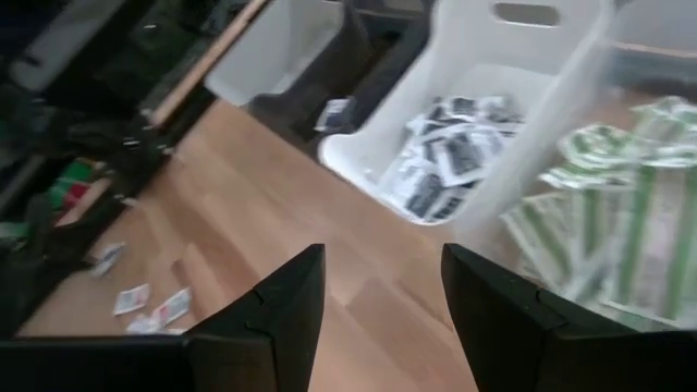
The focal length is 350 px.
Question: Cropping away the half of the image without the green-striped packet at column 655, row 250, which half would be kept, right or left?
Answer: Right.

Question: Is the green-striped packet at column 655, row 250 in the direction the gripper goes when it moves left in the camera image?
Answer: No.

